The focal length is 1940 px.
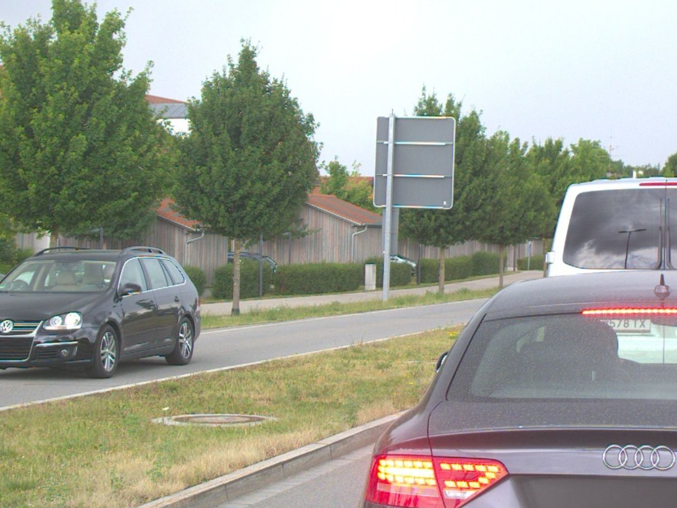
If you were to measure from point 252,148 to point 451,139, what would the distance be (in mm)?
11863

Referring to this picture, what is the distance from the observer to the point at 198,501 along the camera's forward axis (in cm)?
1069

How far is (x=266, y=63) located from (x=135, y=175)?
13.3 m

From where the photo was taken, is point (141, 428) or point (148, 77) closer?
point (141, 428)

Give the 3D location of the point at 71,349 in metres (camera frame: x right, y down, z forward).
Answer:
(-2.89, 1.03, 20.98)

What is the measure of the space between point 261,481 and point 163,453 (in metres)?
1.76

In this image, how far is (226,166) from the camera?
49.8 meters

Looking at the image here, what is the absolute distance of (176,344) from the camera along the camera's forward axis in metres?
23.0

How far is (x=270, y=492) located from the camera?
38.5 feet

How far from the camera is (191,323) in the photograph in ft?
77.5

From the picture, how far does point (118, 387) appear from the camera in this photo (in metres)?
20.5

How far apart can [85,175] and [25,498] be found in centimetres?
2755

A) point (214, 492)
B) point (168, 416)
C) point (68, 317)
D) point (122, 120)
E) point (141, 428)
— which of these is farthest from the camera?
point (122, 120)

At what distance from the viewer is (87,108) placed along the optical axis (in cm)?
3822

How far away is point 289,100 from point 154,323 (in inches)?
1088

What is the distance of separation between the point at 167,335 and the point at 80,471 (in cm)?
1096

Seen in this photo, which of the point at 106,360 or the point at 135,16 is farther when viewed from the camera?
the point at 135,16

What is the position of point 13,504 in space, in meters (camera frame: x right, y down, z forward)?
(-1.73, 1.33, 10.33)

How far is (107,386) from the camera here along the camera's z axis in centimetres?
2061

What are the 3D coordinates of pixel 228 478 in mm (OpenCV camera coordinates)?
(-648, 1320, 11501)

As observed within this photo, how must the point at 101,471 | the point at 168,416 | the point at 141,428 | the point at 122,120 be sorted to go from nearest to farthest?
the point at 101,471 < the point at 141,428 < the point at 168,416 < the point at 122,120

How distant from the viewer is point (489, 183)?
71.8m

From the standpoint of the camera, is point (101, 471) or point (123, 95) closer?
point (101, 471)
